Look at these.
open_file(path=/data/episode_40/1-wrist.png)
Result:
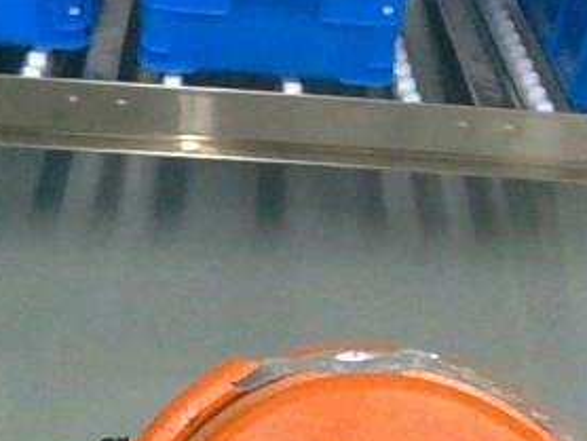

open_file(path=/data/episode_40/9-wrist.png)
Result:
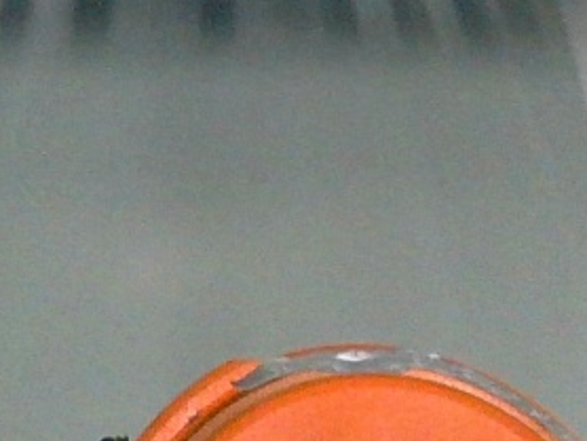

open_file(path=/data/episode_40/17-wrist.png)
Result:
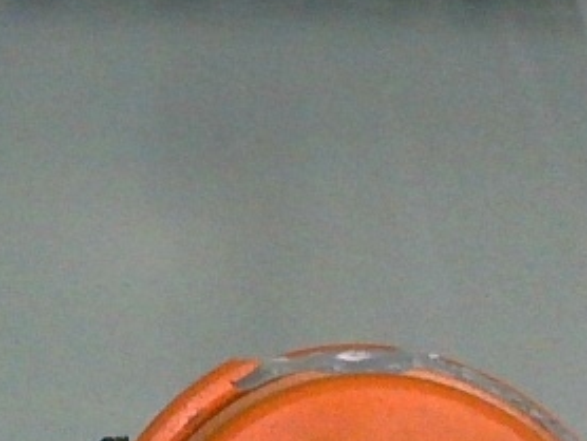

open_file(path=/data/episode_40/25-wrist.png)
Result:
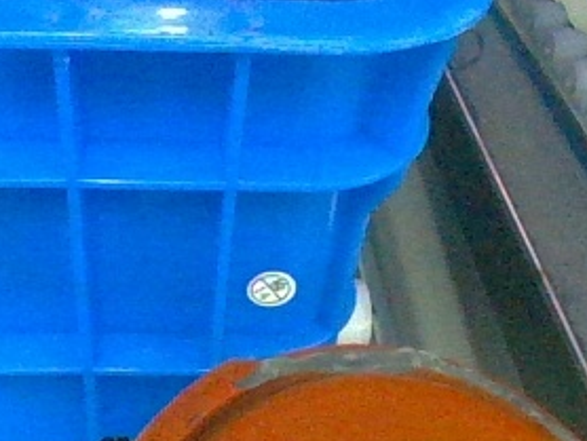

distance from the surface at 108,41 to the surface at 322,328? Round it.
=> 0.09 m
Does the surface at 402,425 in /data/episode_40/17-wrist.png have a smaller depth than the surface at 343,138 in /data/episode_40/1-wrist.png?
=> Yes
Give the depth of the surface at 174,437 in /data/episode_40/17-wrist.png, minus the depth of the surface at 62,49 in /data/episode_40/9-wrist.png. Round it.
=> -1.01 m
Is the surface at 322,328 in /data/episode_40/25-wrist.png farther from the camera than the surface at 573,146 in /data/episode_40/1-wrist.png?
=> No
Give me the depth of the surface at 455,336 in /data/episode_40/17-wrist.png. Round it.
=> 0.74 m
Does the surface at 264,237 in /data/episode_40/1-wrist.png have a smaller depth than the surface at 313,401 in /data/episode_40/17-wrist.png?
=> No
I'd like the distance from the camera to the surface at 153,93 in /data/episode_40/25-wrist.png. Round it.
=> 0.13 m
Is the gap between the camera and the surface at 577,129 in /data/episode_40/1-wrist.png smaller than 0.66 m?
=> No
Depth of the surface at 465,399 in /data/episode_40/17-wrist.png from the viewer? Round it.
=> 0.07 m
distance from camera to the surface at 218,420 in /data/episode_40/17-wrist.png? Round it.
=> 0.07 m
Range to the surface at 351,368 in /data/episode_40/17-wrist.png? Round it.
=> 0.07 m
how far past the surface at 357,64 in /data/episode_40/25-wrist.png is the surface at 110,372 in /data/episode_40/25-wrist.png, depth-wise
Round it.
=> 0.03 m
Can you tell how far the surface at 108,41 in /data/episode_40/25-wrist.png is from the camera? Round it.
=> 0.12 m
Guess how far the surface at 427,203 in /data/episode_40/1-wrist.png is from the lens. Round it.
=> 1.45 m
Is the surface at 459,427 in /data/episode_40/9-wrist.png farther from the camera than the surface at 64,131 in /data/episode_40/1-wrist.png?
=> No
